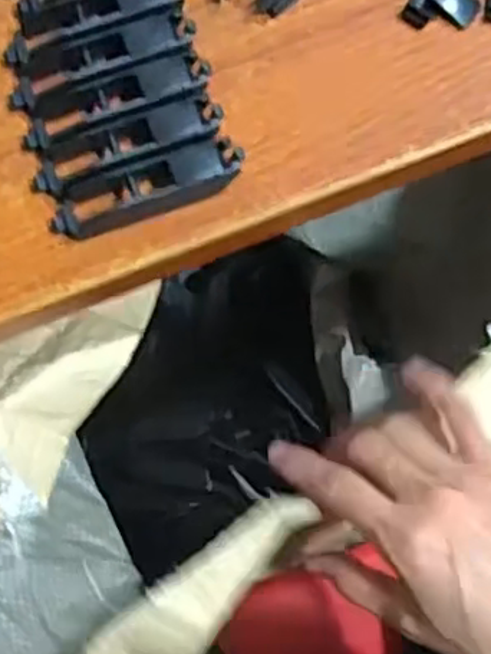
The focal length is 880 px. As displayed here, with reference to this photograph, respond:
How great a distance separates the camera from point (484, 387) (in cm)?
41.5

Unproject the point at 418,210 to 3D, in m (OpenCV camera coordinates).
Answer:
(0.110, -0.074, 0.582)

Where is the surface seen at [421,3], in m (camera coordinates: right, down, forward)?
(0.069, -0.127, 0.363)

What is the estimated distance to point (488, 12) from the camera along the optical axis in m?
0.36

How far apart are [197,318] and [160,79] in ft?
1.19

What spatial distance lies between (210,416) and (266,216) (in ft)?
1.09

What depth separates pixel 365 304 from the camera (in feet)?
2.07

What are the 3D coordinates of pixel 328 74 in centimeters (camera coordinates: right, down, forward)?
(3.2, -10.0, 36.1)

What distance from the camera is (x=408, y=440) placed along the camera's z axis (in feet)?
1.23

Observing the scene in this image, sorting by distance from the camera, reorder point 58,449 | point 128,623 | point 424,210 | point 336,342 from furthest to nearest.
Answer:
point 336,342, point 424,210, point 58,449, point 128,623

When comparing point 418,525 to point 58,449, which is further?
point 58,449

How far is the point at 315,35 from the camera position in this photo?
0.36m

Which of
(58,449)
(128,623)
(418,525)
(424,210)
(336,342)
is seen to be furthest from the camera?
(336,342)

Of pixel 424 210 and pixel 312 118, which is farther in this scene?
pixel 424 210

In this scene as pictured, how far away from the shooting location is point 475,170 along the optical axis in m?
0.56

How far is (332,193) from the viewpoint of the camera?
1.154ft

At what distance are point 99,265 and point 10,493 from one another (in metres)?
0.12

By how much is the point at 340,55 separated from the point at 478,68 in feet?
0.18

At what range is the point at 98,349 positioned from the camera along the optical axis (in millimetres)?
425

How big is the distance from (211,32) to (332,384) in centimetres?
32.8

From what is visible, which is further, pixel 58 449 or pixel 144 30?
pixel 58 449

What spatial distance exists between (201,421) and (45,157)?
1.118ft

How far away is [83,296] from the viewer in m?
0.34
